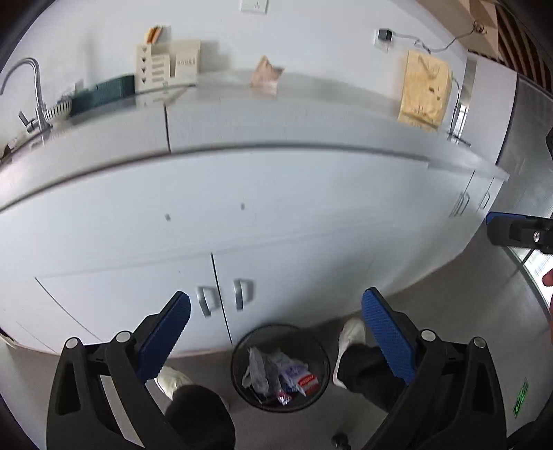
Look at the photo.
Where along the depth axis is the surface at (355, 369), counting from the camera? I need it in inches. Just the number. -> 21
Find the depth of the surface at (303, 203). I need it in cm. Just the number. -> 31
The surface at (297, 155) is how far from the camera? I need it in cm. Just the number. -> 25
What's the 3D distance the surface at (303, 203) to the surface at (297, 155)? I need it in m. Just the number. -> 0.08
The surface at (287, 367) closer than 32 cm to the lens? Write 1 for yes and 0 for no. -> 0
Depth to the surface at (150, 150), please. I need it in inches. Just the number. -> 7
